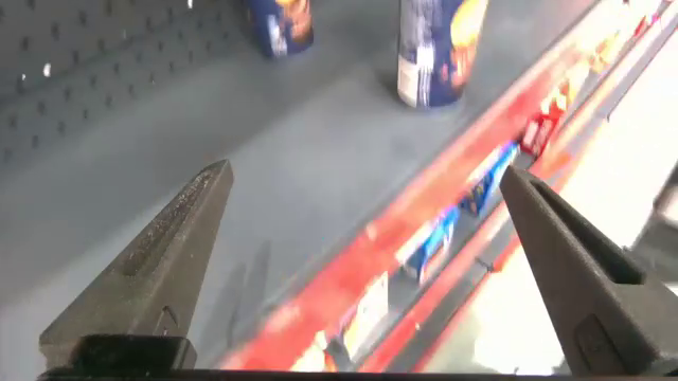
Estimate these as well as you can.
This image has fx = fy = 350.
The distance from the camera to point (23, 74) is 295 millimetres.
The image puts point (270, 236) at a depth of 245 millimetres.
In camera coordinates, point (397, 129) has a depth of 308 millimetres.
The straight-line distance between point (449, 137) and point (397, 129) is 45 millimetres.
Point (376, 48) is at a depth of 402 millimetres.
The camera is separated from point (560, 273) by 90 millimetres.
